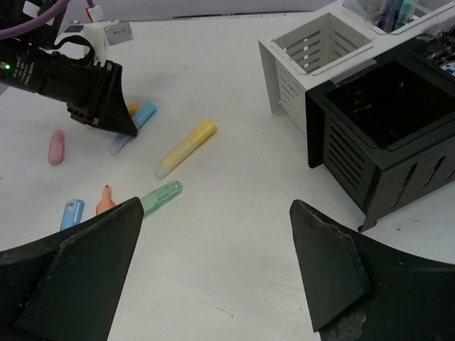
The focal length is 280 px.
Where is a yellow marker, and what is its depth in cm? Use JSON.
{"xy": [207, 128], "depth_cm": 43.0}
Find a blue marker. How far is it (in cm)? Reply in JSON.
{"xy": [75, 206], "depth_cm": 42.2}
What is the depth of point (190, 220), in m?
0.372
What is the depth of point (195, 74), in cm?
53.5
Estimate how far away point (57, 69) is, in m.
0.352
